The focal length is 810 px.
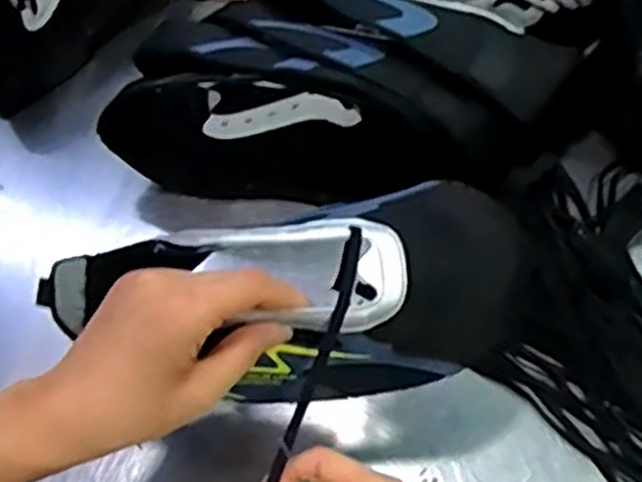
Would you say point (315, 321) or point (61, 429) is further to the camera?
point (315, 321)

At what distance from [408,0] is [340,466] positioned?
33.8cm

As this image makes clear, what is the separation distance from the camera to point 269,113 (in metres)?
0.629

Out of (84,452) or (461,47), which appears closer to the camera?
(84,452)

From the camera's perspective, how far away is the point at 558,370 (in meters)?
0.547

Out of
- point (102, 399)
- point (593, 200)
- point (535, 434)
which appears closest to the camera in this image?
point (102, 399)

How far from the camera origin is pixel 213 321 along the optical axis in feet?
1.241

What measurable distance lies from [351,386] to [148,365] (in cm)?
12.3

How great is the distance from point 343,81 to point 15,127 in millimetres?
313

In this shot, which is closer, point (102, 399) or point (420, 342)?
point (102, 399)

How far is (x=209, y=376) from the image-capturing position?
384 mm

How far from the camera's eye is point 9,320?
0.586m

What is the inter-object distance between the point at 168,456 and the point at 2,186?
271 millimetres

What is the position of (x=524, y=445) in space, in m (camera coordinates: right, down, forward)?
(0.132, 0.133, 0.524)

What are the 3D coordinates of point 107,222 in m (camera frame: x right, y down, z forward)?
(-0.165, -0.014, 0.623)

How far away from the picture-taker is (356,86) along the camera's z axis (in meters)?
0.537

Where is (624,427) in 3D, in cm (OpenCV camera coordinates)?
(19.6, 12.1, 52.6)

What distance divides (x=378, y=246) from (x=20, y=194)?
35.3cm

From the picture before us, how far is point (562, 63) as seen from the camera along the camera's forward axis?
22.80 inches

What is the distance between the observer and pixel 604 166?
62.7 centimetres

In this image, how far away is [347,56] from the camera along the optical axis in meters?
0.539

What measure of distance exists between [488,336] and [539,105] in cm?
19.7

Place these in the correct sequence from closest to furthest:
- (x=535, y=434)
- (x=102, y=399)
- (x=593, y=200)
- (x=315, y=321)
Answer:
(x=102, y=399)
(x=315, y=321)
(x=535, y=434)
(x=593, y=200)
